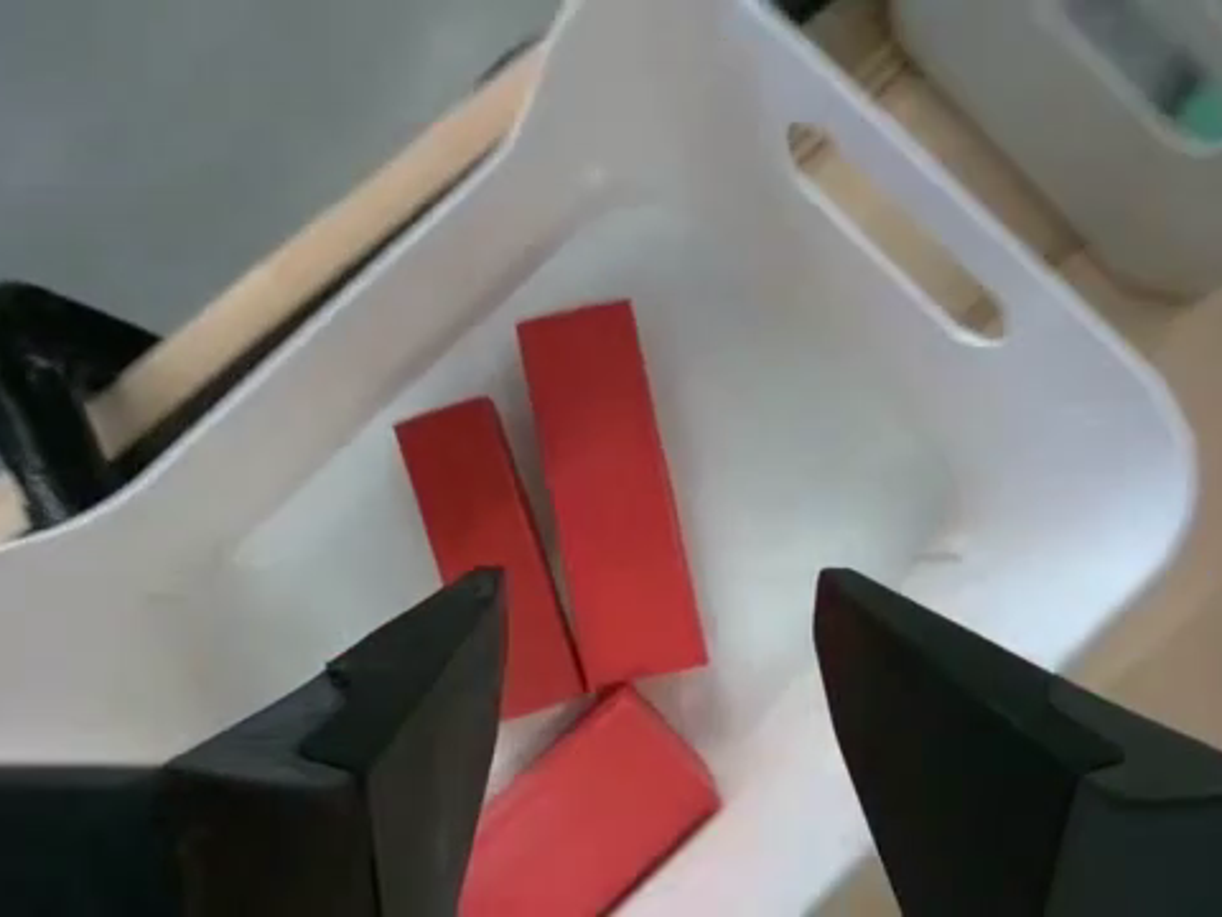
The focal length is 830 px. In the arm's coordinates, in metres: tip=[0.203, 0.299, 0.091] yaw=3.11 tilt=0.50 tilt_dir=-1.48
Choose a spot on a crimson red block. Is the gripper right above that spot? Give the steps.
Crimson red block: at (451, 441)
Spot straight below the gripper: (669, 600)
Error right in the picture ≈ -0.053 m
Error up in the picture ≈ 0.038 m
Picture right, in the arm's axes = (cos(yaw), sin(yaw)) = (cos(3.11), sin(3.11)) = (-1.000, 0.032)
Picture up, in the arm's axes = (-sin(yaw), cos(yaw)) = (-0.032, -1.000)
Move = error right × picture right + error up × picture up = -0.053 × (-1.000, 0.032) + 0.038 × (-0.032, -1.000) = (0.052, -0.040) m
Goal = tip + move = (0.203, 0.299) + (0.052, -0.040) = (0.255, 0.259) m
Distance to move = √(0.052² + (-0.040)²) = 0.066 m
Lined up (within 0.02 m)? 0.066 ≥ 0.02, so no
